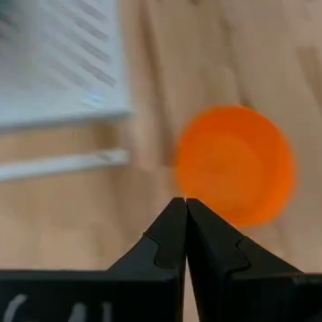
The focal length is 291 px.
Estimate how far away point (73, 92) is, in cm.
17.9
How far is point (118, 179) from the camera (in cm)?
30.9
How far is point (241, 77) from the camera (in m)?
0.36
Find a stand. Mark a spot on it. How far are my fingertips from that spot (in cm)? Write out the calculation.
Where the fingertips would meet: at (190, 214), depth ≈ 11.0 cm
Stand: at (234, 166), depth ≈ 32.2 cm
Ahead = object depth - fingertip depth = 32.2 - 11.0 = 21.2 cm
Right of the fingertips ≈ 6.9 cm
Down from the fingertips ≈ -1.6 cm
Distance = √(ahead² + right² + down²) = √(21.2² + 6.9² + (-1.6)²) = 22.4 cm
